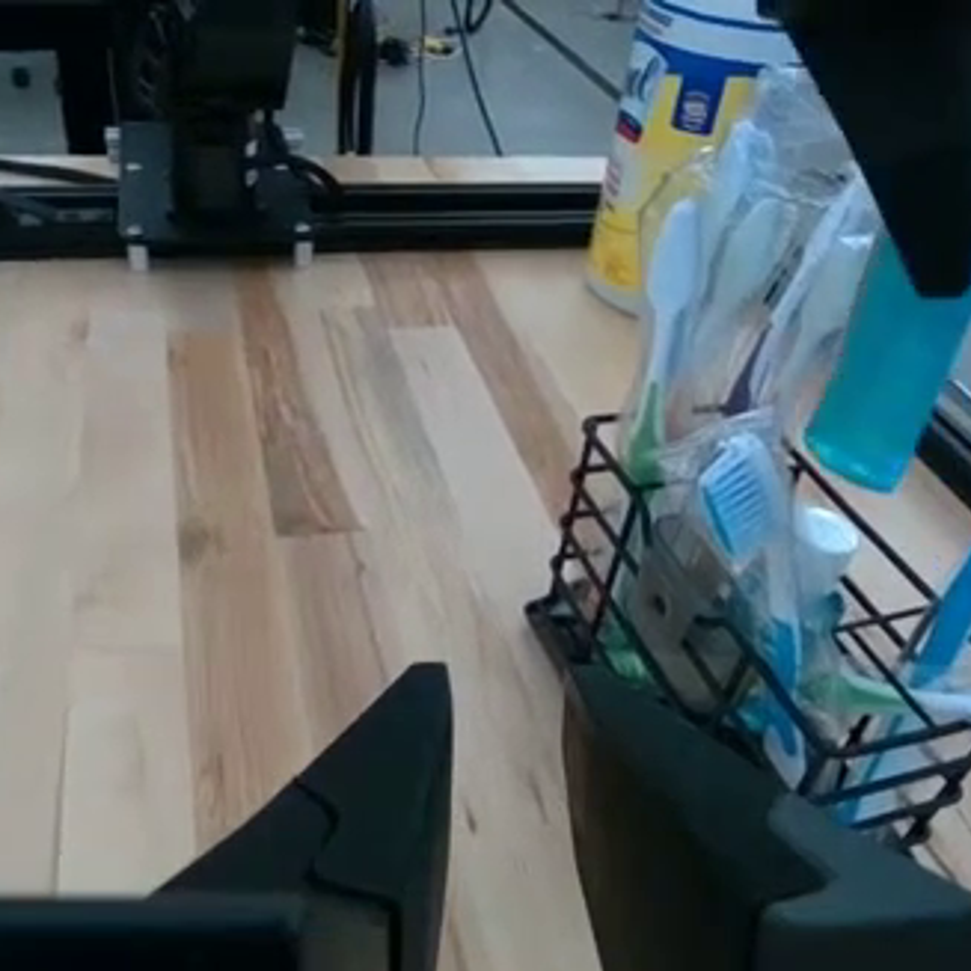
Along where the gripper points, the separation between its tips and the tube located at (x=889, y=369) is 0.15m.
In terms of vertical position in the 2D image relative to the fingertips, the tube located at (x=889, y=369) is further up.
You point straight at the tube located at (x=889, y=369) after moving 0.11m right and 0.01m up.
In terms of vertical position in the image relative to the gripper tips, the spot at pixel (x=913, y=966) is further down.
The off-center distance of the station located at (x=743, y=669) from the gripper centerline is 0.08m right.
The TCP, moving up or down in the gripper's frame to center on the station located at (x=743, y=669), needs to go 0.08m down.
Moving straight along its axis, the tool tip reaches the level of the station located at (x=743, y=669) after 0.15m.
